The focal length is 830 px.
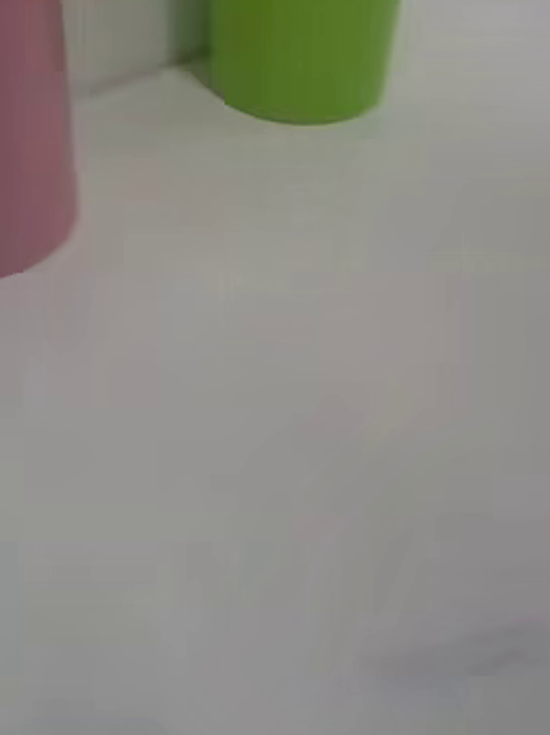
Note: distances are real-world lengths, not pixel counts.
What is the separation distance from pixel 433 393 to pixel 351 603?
0.132 m

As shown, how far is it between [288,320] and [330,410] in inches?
2.89

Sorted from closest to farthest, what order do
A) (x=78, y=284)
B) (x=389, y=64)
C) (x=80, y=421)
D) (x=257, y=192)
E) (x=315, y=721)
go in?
(x=315, y=721) < (x=80, y=421) < (x=78, y=284) < (x=257, y=192) < (x=389, y=64)

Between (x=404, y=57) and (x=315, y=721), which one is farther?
(x=404, y=57)

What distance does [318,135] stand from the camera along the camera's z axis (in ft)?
2.096

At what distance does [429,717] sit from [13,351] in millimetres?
282

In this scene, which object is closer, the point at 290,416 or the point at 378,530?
the point at 378,530

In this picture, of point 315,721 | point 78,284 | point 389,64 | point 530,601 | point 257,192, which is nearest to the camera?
point 315,721

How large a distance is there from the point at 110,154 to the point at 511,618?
423mm

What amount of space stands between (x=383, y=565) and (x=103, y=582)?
122 millimetres

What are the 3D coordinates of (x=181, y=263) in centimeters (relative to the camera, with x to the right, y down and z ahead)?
(-6.0, -6.7, 52.1)

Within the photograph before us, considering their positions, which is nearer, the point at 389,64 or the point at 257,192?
the point at 257,192

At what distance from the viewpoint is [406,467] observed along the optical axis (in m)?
0.413

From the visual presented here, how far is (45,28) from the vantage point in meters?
0.425

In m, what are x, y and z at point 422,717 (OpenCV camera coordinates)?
(0.056, 0.133, 0.332)

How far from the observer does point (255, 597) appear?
363 mm

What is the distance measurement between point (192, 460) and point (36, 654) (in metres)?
0.112

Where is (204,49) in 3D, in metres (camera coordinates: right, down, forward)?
(-0.063, -0.284, 0.711)

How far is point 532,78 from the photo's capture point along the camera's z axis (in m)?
0.714

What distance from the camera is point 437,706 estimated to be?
33.5cm

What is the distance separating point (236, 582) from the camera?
36.7 centimetres

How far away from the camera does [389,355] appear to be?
466 millimetres

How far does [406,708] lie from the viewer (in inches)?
13.13
